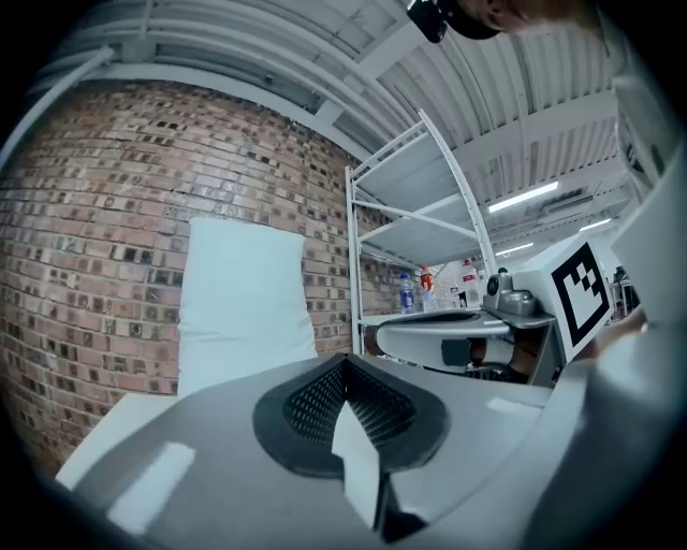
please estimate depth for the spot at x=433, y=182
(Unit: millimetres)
961 millimetres.
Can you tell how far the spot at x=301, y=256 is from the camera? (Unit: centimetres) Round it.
58 centimetres.
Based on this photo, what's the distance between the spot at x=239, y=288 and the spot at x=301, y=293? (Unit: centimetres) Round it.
18 centimetres.
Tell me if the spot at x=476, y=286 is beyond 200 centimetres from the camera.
No.
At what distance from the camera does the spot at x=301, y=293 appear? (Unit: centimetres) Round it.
48 centimetres.
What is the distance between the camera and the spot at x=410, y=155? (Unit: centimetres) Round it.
77 centimetres.
